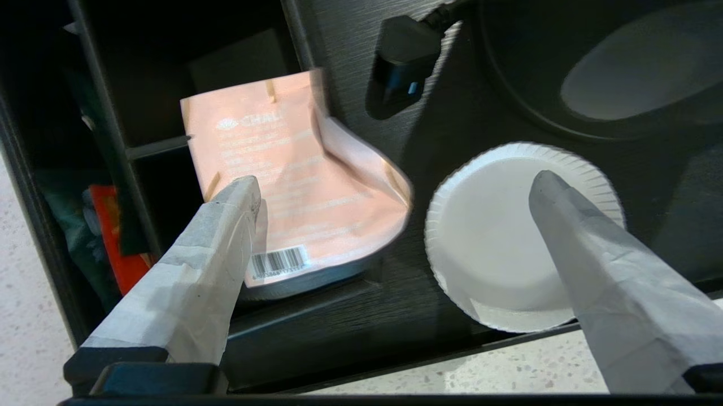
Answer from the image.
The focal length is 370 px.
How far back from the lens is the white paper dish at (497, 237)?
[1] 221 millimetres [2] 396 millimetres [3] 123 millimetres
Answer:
1
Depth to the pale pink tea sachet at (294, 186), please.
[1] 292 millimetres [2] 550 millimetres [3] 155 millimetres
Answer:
3
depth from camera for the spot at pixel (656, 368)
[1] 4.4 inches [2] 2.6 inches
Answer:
2
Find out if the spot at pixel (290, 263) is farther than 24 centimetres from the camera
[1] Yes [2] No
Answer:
2
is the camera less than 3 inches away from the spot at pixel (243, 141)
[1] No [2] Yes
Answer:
1
